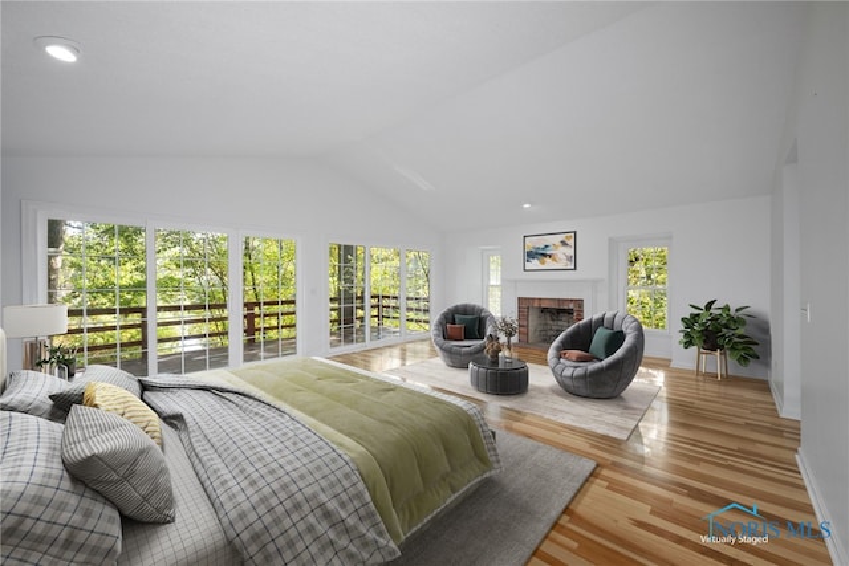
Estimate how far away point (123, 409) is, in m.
1.64
